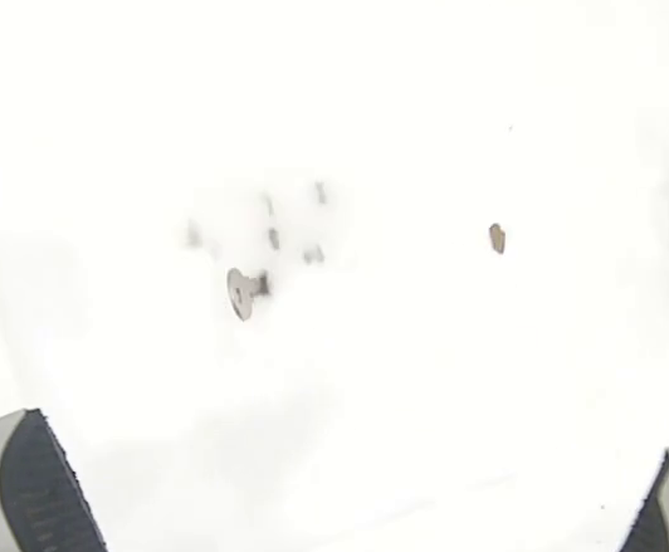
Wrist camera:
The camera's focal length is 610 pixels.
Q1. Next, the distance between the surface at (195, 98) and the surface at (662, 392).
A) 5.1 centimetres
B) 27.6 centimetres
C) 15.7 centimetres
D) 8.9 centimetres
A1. B) 27.6 centimetres

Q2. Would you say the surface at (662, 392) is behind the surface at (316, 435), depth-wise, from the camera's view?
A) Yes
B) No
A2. A) Yes

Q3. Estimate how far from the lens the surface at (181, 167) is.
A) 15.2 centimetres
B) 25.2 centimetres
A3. B) 25.2 centimetres

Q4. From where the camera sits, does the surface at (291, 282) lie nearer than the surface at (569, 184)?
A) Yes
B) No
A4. A) Yes

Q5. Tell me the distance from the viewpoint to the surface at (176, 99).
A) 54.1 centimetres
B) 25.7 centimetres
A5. B) 25.7 centimetres

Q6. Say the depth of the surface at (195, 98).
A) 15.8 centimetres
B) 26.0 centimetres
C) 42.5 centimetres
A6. B) 26.0 centimetres

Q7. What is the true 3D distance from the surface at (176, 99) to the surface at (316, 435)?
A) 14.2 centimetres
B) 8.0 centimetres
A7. A) 14.2 centimetres

